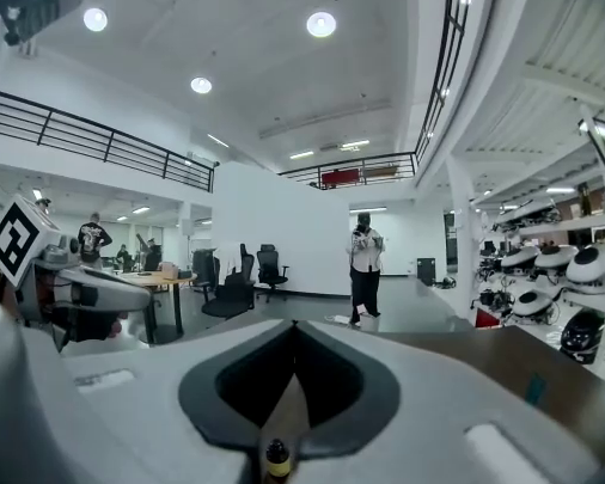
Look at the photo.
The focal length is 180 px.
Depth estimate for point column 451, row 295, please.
3.32 m
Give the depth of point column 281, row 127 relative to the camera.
6.36 m
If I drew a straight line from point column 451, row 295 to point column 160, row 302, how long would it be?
6.10 m
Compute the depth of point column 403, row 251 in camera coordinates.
5.20 m
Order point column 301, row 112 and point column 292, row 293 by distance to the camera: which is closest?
point column 292, row 293
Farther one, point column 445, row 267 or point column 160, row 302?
point column 445, row 267
